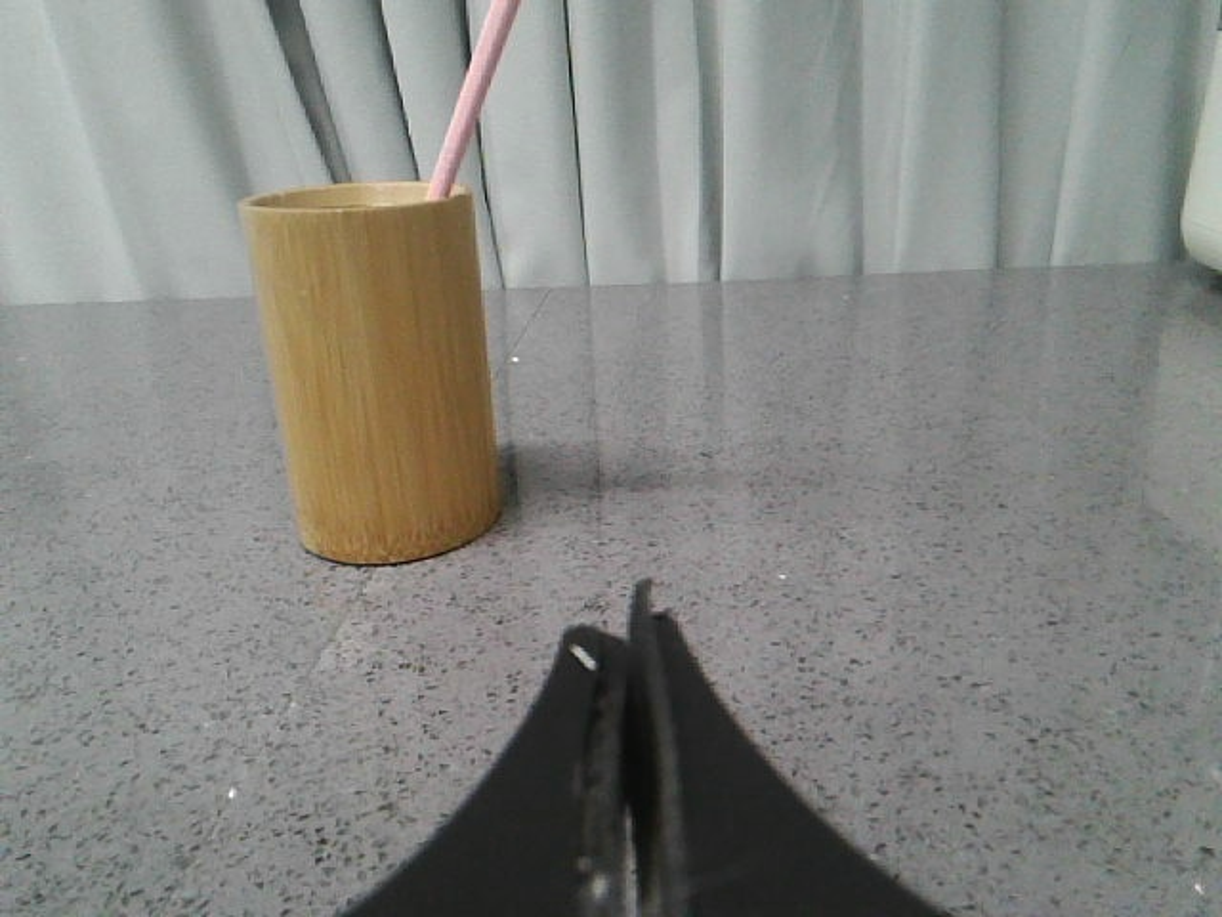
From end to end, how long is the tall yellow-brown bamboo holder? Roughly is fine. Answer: 0.15 meters.
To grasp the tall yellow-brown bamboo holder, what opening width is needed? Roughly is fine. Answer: 0.07 meters.
